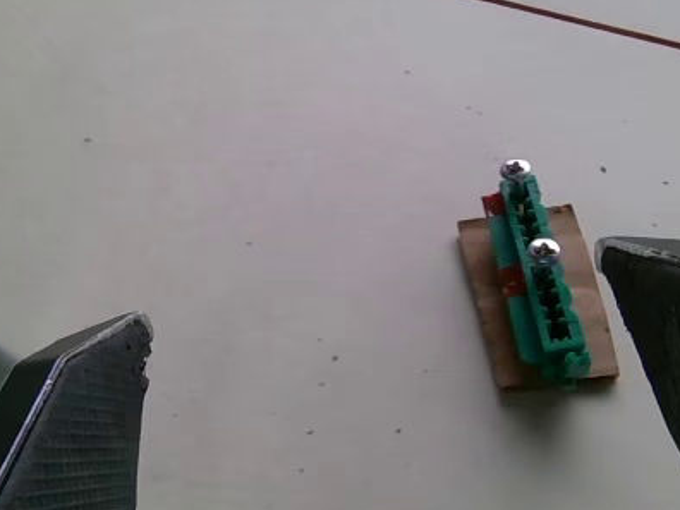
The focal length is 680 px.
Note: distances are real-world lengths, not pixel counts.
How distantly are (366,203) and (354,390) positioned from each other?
46 mm

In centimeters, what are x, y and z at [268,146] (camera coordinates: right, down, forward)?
(-1.8, -2.8, 17.3)

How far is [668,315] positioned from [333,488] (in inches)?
2.77

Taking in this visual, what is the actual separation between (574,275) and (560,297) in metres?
0.01

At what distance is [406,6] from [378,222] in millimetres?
74

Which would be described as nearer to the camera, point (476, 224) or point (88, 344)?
point (88, 344)

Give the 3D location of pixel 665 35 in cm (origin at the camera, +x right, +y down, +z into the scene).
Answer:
(8.5, -5.7, 17.8)

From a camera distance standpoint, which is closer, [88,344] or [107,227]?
[88,344]

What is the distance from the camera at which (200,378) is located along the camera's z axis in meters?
0.14

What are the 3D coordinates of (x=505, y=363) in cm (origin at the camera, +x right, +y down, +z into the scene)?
(3.3, 2.2, 13.6)

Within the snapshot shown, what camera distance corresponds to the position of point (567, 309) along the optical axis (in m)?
0.13

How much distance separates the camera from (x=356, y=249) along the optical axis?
155mm

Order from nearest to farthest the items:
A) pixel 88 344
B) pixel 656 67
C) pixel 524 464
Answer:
pixel 88 344 → pixel 524 464 → pixel 656 67

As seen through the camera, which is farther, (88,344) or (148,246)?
(148,246)

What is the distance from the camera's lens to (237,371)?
14.2 centimetres

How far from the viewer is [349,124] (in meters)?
0.17

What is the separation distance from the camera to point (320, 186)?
165 millimetres

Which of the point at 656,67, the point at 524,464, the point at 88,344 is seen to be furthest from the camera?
the point at 656,67

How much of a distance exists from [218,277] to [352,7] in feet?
0.30

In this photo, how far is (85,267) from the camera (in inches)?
6.27

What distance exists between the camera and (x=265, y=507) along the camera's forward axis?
0.13 m

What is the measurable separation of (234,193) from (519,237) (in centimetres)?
6.9

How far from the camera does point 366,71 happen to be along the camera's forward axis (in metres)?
0.18
